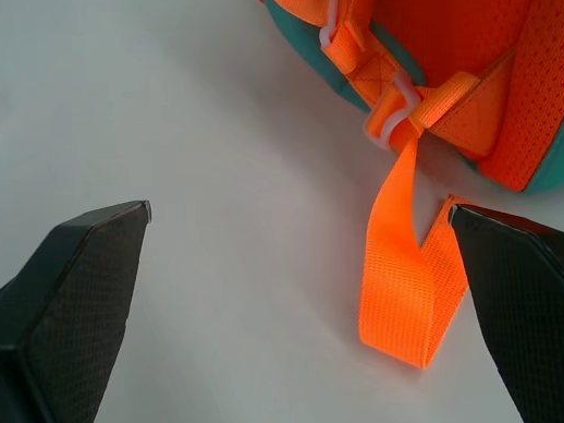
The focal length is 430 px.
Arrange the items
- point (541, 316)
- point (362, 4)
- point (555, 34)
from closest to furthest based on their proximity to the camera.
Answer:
point (541, 316) → point (555, 34) → point (362, 4)

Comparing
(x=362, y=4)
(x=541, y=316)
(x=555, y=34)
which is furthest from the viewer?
(x=362, y=4)

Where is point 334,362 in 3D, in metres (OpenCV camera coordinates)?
(0.020, 0.057, 0.163)

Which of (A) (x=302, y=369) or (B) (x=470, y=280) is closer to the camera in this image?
(B) (x=470, y=280)

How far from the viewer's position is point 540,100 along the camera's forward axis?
13.8cm

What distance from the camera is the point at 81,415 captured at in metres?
0.068

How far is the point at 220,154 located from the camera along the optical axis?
229mm

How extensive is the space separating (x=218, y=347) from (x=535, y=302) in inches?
4.89

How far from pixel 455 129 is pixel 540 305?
0.324 ft

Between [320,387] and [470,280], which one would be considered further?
[320,387]

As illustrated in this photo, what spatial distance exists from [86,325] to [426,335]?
11.3 centimetres

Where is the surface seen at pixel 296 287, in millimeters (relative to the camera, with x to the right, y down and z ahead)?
(6, 32, 181)

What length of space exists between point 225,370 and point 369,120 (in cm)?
11.9

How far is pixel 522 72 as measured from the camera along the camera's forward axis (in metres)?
0.137

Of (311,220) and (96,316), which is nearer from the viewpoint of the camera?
(96,316)

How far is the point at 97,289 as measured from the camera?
0.239ft

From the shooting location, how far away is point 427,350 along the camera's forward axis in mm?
151

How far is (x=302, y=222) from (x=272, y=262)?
24mm

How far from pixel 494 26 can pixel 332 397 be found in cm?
14.0

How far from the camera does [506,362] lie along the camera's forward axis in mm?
78

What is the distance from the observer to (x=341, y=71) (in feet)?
0.626

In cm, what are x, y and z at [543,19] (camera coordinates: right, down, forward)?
(7.7, -5.6, 12.4)

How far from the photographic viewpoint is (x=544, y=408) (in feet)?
0.224
